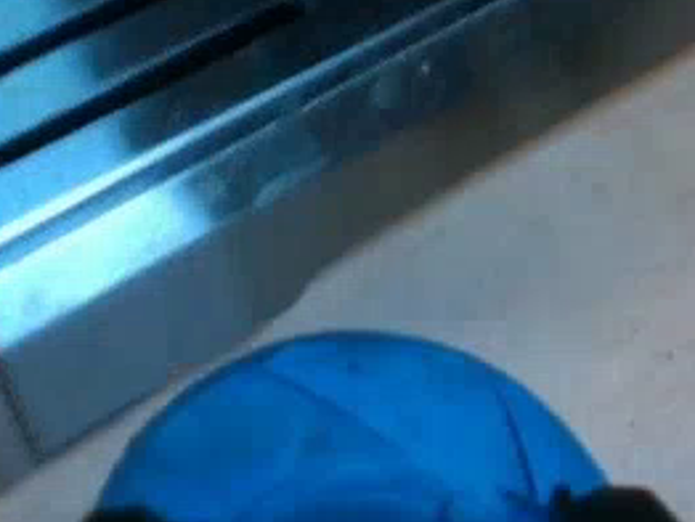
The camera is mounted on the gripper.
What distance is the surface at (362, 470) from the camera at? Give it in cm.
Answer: Approx. 12.7 cm.
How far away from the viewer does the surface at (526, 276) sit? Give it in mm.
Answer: Approx. 336 mm.
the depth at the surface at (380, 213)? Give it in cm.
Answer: Approx. 30.5 cm.
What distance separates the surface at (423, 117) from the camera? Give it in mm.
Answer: Approx. 289 mm.
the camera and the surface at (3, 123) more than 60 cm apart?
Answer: No.
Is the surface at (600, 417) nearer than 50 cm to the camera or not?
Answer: Yes.
